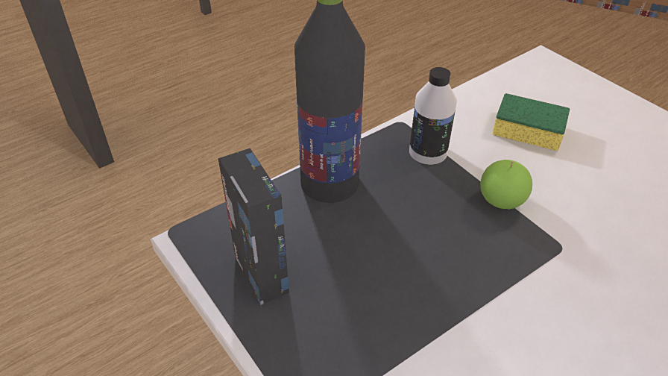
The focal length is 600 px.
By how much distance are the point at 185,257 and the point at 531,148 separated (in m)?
0.565

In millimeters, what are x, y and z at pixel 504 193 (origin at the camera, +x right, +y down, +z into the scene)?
(234, 8, 819)

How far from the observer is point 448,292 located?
0.756 metres

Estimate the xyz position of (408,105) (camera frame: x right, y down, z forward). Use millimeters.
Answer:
(299, -332, 2400)

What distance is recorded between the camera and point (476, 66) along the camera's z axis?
2605mm

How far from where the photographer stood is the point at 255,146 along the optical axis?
2213 millimetres

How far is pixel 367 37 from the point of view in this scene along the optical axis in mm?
2777

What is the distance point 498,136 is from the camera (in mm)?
981

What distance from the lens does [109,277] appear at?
178.0cm

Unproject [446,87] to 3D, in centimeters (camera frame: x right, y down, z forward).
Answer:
(16.1, -14.4, 85.3)

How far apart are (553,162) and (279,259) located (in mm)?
488

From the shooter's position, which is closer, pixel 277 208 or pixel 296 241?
pixel 277 208

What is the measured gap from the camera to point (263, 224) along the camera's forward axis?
64.8cm

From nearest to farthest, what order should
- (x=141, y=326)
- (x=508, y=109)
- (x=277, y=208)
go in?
(x=277, y=208)
(x=508, y=109)
(x=141, y=326)

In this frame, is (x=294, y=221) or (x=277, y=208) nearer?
(x=277, y=208)

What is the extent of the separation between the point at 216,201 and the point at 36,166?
0.688m

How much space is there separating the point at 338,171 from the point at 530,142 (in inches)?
13.51

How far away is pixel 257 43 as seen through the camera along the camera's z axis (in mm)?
2734

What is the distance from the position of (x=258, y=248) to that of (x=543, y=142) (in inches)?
20.73

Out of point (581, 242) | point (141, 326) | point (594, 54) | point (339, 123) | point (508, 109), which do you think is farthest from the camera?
point (594, 54)

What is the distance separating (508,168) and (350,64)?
0.277 m

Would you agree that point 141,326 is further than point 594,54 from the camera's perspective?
No

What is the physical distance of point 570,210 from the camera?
0.861m
